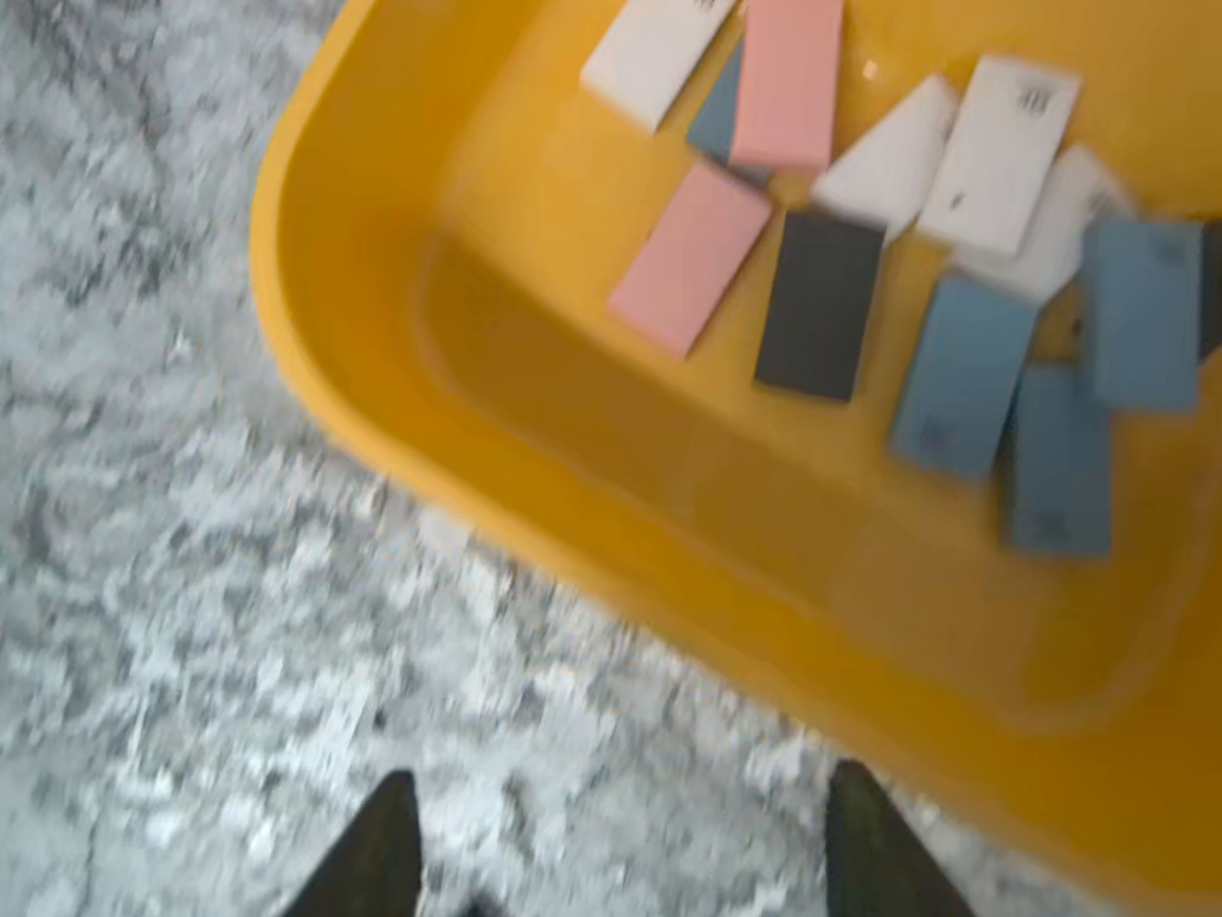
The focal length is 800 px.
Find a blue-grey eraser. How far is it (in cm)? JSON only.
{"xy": [975, 342], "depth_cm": 20.0}
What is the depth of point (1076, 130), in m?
0.206
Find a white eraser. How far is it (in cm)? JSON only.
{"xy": [643, 62], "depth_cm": 21.9}
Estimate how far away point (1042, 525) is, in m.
0.199
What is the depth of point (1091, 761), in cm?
19.3
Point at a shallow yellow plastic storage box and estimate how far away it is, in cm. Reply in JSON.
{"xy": [1195, 713], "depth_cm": 18.5}
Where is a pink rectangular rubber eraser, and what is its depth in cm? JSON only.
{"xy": [713, 219], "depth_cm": 21.2}
